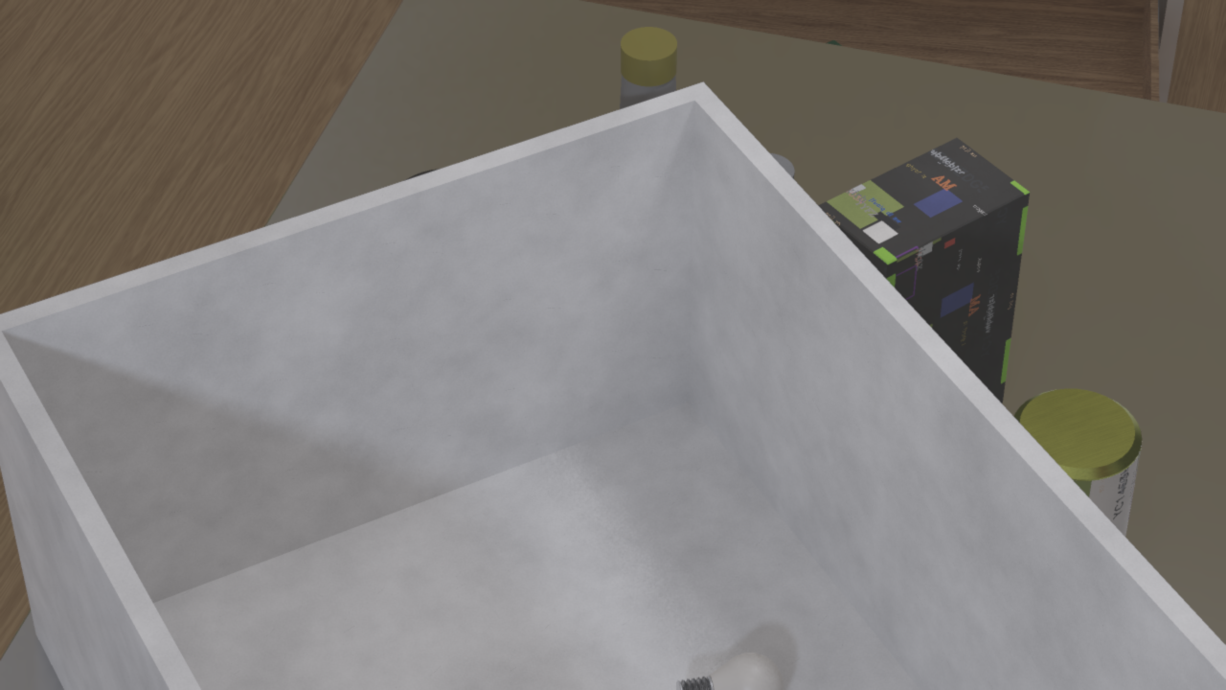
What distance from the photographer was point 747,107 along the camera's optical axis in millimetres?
1798

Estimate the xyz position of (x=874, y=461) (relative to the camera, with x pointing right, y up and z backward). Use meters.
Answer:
(0.131, -0.058, -1.391)

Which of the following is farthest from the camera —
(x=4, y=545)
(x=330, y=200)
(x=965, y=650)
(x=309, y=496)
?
(x=4, y=545)

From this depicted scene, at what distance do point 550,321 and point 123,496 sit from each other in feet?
0.809

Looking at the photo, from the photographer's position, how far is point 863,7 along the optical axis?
311.4 centimetres

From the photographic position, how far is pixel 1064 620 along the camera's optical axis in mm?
1264

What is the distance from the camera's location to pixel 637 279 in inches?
59.30

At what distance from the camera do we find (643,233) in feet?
4.876

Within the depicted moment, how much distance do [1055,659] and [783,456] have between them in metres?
0.253

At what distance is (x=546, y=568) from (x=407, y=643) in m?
0.090

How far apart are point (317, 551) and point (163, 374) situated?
170 millimetres

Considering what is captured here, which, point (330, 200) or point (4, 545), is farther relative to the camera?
point (4, 545)

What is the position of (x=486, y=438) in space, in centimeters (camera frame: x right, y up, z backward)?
(-7.0, -5.1, -152.5)

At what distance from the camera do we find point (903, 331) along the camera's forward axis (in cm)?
131.4

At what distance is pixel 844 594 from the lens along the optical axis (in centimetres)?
147.9

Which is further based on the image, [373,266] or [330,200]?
[330,200]

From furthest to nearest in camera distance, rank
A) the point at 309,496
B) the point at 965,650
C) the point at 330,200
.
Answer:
the point at 330,200
the point at 309,496
the point at 965,650

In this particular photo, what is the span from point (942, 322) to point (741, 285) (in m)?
0.119

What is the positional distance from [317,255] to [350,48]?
1921 mm

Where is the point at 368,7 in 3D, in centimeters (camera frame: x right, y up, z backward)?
(-29.4, 40.6, -333.2)

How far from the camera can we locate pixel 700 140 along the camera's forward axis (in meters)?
1.454

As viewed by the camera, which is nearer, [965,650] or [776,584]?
[965,650]

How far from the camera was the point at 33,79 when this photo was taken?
3.228m
